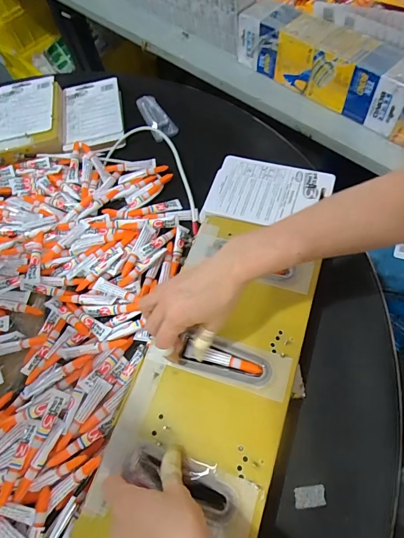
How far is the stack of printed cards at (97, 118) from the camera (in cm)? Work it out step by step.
Endpoints: (93, 81), (93, 147)
Real span ≈ 12.4 cm
Span in the image = 147 − 81 = 66 px
Focal length ≈ 350 px
Depth = focal length × real span ÷ span in the image = 350 × 12.4 ÷ 66 = 65.8 cm
